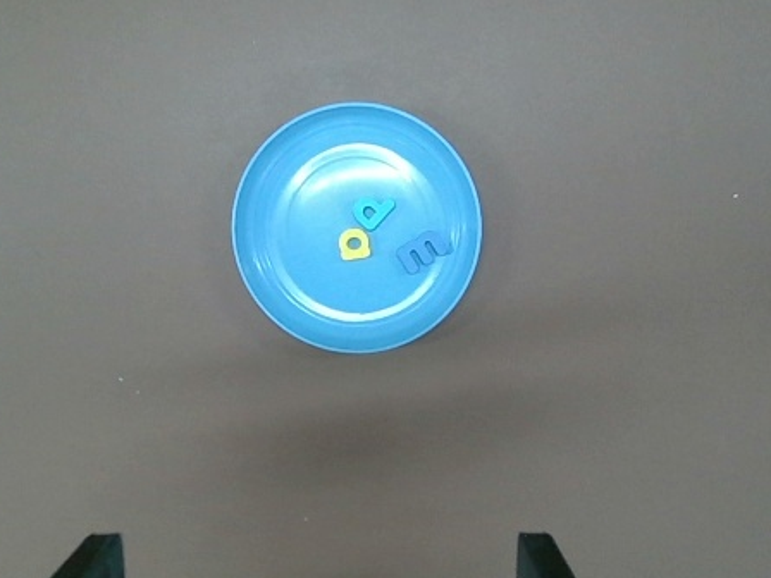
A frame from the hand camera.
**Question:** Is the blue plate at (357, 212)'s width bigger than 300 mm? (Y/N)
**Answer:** N

